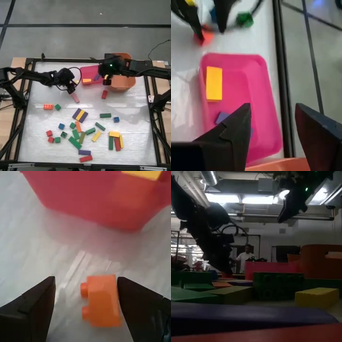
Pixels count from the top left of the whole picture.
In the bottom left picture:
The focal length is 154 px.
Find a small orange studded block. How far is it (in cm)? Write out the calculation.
Pixel: (101, 300)
Edge pixels: (98, 275), (102, 327)
Size in the image = √((102 - 98)² + (327 - 275)²) = 52 px
Physical size ≈ 3.2 cm
Depth = focal length × physical size / size in the image = 154 × 3.2 / 52 = 9.5 cm
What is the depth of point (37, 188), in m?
0.13
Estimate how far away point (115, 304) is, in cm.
9.4
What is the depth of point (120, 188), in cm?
9.1
